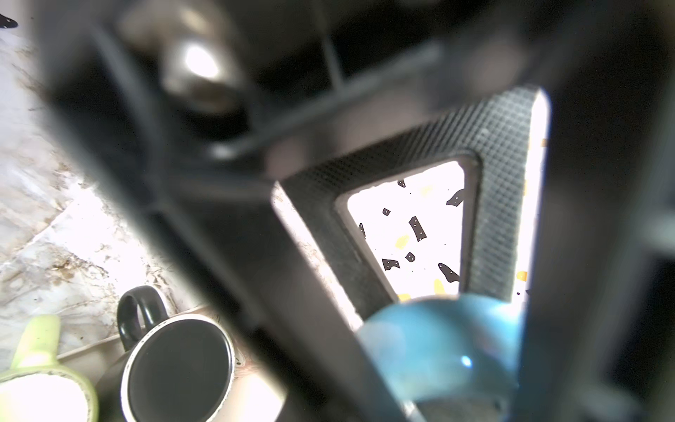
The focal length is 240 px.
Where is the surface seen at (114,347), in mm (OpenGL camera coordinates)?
(-211, -126, -229)

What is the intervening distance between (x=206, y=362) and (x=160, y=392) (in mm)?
35

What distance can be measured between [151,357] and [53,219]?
0.20m

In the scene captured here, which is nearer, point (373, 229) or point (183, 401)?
point (183, 401)

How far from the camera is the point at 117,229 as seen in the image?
0.29 metres

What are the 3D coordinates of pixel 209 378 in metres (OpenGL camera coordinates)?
(-0.101, -0.130, -0.193)

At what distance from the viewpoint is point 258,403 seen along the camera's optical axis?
29.5 centimetres

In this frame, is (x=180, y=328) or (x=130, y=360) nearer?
(x=130, y=360)

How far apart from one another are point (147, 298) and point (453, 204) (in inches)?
20.50

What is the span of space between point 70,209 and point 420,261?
58.0cm

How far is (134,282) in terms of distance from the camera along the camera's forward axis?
270mm

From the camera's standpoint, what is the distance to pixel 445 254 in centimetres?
51.8

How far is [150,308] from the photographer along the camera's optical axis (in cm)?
19.7

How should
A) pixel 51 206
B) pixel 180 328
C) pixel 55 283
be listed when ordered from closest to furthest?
pixel 180 328 → pixel 55 283 → pixel 51 206

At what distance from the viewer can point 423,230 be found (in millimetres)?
538

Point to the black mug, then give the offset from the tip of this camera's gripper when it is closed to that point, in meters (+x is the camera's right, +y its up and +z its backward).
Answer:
(179, 369), offset (-0.117, -0.066, -0.089)

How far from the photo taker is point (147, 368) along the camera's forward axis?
16.9 cm

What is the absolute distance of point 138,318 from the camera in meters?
0.20
